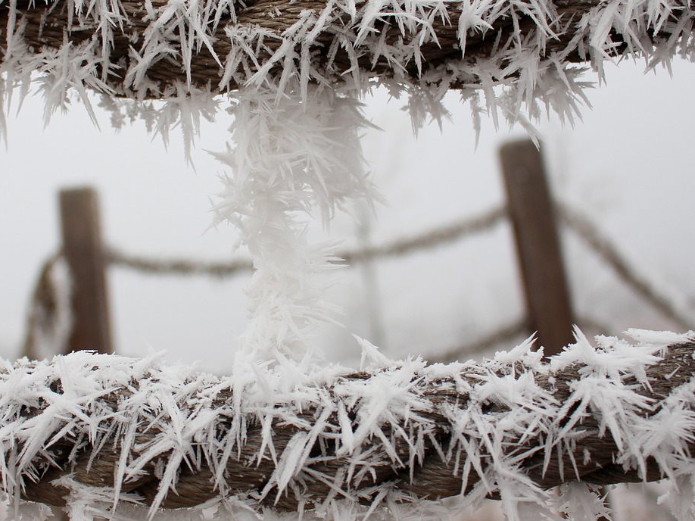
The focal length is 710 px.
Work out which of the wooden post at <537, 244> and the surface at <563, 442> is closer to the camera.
The surface at <563, 442>.
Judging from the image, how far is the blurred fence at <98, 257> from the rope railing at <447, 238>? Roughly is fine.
1.3 meters.
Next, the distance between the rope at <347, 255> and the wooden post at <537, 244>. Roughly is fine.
0.7 meters.
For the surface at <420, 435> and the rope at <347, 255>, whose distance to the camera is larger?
The rope at <347, 255>.
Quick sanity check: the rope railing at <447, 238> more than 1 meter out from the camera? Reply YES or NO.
YES.
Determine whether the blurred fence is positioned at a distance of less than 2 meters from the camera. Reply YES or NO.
NO.
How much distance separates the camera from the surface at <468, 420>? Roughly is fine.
1.0 meters.
